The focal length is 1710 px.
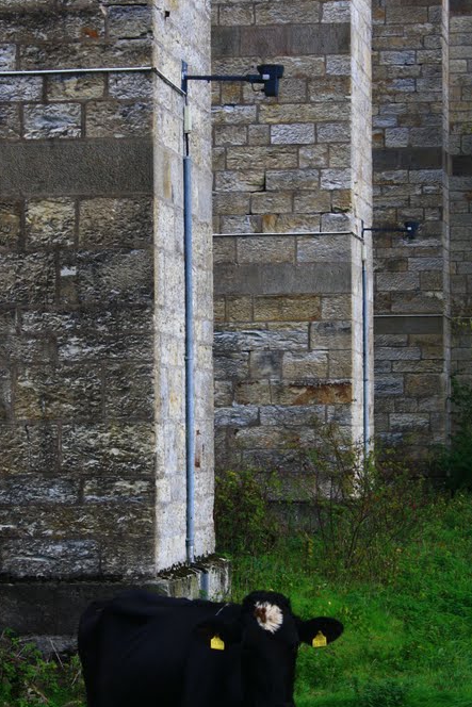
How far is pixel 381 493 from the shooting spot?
15.3 m

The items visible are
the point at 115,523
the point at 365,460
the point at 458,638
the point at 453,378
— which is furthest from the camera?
the point at 453,378

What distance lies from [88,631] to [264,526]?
8.32 m

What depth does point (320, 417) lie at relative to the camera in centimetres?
1746

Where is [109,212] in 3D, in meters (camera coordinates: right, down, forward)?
(-0.79, -0.88, 10.64)

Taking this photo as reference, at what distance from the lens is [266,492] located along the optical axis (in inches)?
664

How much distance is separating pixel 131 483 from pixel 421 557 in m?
5.51

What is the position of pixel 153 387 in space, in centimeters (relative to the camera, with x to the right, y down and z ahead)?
(-50, 21, 1051)

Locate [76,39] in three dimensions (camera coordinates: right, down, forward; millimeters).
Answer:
(-995, -1951, 10707)

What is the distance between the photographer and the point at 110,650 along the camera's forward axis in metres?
6.66

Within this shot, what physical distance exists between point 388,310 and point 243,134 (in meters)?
6.47

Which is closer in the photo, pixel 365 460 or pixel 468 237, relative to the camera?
pixel 365 460

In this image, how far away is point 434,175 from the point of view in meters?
24.0

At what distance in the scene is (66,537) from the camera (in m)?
10.5

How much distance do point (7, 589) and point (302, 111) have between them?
8497 millimetres

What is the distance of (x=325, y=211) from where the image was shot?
17621 mm

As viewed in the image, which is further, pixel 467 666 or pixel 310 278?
pixel 310 278

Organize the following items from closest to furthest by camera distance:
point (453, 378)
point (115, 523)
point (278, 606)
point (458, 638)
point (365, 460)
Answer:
point (278, 606) → point (115, 523) → point (458, 638) → point (365, 460) → point (453, 378)

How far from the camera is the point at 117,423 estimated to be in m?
10.5

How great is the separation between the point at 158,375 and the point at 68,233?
1.04 metres

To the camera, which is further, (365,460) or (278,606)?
(365,460)

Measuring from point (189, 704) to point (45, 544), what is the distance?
456 cm

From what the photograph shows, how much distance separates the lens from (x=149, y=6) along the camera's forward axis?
10692mm
